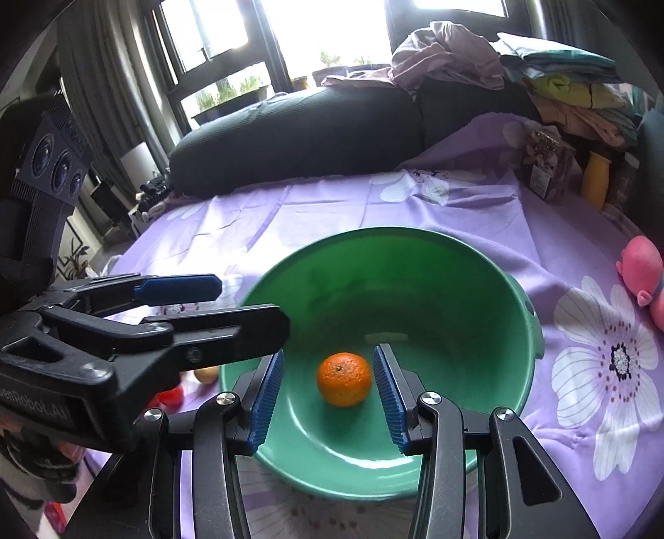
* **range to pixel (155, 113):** 89.7 cm
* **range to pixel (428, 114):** 41.7 cm
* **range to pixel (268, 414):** 8.4 cm
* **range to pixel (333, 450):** 16.1 cm
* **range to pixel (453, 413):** 6.9 cm
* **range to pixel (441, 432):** 6.2 cm
